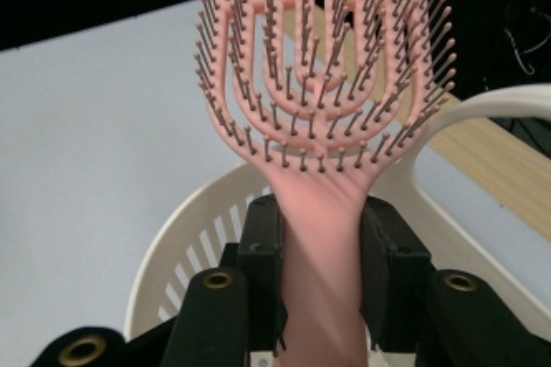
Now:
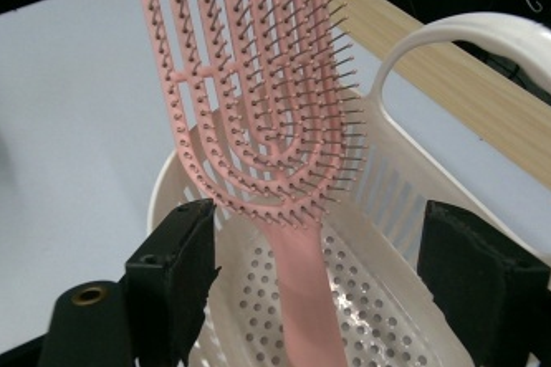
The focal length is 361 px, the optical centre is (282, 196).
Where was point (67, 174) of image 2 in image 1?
[46, 224]
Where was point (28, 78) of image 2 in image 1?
[19, 117]
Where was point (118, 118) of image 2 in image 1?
[110, 164]
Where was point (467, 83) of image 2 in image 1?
[480, 143]
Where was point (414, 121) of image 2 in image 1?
[427, 182]
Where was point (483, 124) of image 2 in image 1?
[500, 188]
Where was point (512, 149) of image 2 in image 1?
[532, 217]
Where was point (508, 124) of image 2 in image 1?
[526, 189]
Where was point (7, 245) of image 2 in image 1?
out of view
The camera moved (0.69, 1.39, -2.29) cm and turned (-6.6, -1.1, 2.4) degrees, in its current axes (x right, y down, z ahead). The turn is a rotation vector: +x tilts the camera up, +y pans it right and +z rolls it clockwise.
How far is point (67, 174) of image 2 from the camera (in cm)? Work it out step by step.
In image 1: (46, 224)
Lens distortion: small
With the camera's turn undone = (46, 224) rotated by (6.6, 1.1, -2.4) degrees = (57, 192)
Parallax in y = 192 - 174 = 18 px
Pixels from centre = 192 - 196 = -4 px
Depth = (focal length · move down - pixels from centre · move ahead) / parallax = (361 · 1.39 - (-4) · (-2.29)) / 18 = (501.79 - 9.16) / 18 = 492.63 / 18 = 27.4 cm
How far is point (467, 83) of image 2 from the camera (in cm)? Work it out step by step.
In image 1: (480, 143)
Lens distortion: small
With the camera's turn undone = (480, 143) rotated by (6.6, 1.1, -2.4) degrees = (491, 90)
Parallax in x = 491 - 467 = 24 px
Pixels from centre = 491 - 282 = 209 px
Depth = (focal length · move right - pixels from centre · move ahead) / parallax = (361 · 0.69 - 209 · (-2.29)) / 24 = (249.09 - (-478.61)) / 24 = 727.7 / 24 = 30.3 cm
